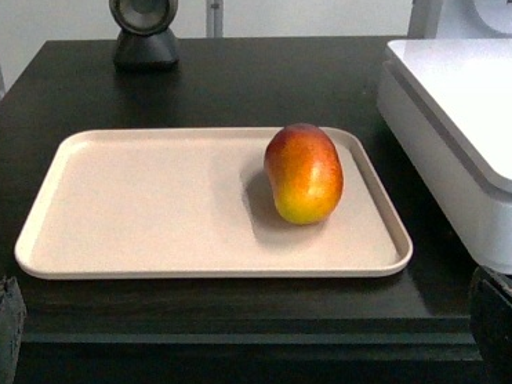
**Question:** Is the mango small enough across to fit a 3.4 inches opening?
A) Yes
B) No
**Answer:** A

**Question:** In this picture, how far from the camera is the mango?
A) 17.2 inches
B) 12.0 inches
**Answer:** A

